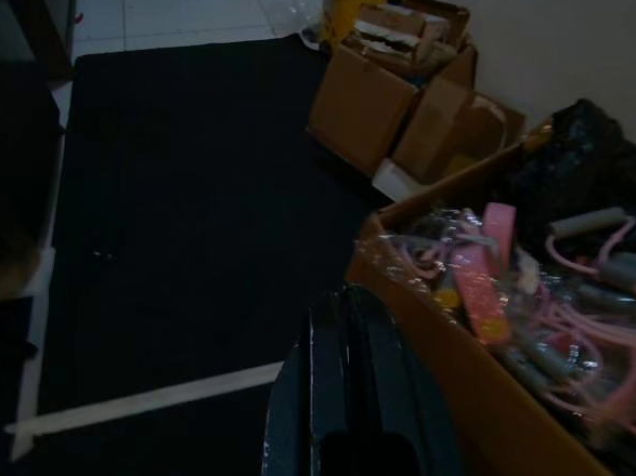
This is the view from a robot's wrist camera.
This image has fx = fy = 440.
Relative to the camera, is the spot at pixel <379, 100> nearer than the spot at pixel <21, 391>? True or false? false
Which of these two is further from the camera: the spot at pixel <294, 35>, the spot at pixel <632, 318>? the spot at pixel <294, 35>
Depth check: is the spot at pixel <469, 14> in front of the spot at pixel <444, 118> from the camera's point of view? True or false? false
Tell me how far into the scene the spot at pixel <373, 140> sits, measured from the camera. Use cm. 105.4 cm
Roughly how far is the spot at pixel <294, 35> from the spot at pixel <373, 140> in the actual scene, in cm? 76.7 cm
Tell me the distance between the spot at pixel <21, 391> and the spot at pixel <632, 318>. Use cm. 98.2 cm
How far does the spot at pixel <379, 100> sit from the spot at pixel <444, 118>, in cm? 16.7 cm
